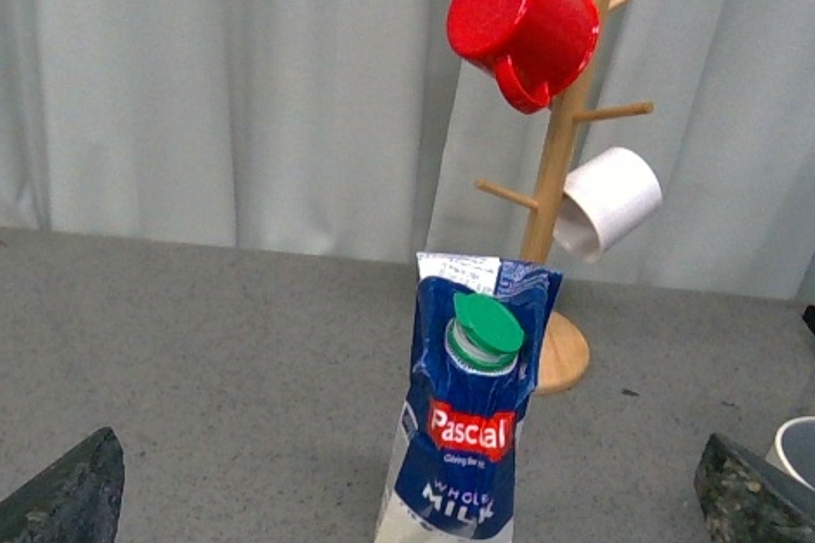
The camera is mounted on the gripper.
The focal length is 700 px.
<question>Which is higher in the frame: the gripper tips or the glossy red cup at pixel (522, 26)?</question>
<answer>the glossy red cup at pixel (522, 26)</answer>
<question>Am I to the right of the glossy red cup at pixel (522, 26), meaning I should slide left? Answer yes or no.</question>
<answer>no</answer>
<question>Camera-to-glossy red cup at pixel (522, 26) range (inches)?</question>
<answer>about 15.5 inches</answer>
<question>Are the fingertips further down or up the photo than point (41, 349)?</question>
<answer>down</answer>
